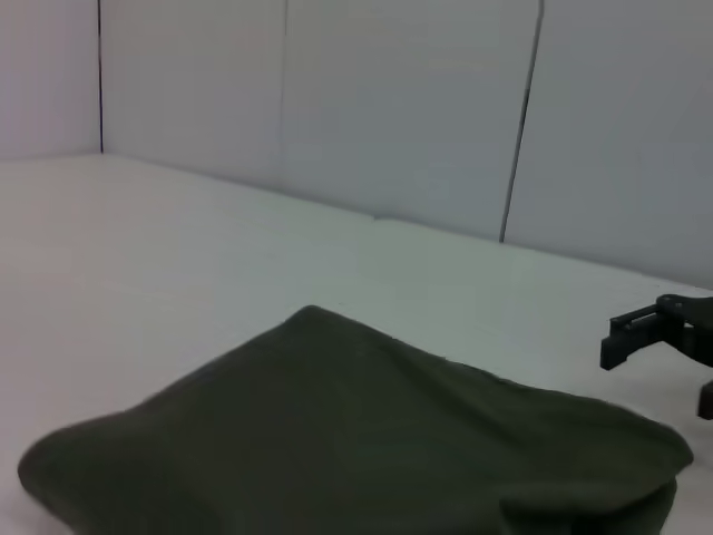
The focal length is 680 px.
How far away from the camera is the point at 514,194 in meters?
0.880

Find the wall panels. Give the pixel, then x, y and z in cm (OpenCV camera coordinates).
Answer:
(401,100), at (7.1, -23.3, 92.5)

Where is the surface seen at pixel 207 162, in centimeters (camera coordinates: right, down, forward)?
(-23.2, -18.1, 111.9)

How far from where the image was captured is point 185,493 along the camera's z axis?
0.336 m

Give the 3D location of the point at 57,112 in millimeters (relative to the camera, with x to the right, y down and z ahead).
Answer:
(-476, -261, 1120)

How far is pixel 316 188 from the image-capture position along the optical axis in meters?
1.031

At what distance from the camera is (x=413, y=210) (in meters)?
0.958

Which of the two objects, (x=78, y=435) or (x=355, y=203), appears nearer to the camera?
(x=78, y=435)

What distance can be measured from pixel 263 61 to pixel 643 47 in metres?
0.526

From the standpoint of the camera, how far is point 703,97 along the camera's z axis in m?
0.749

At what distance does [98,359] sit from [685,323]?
15.52 inches

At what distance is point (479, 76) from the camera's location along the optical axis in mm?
864

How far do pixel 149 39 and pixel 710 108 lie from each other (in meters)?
0.827

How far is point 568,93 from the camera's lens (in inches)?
32.12

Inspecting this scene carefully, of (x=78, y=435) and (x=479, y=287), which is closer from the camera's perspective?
(x=78, y=435)

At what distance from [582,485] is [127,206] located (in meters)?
0.698

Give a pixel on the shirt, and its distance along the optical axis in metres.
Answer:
(357, 447), 0.386 metres

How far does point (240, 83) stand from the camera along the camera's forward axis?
3.442 feet
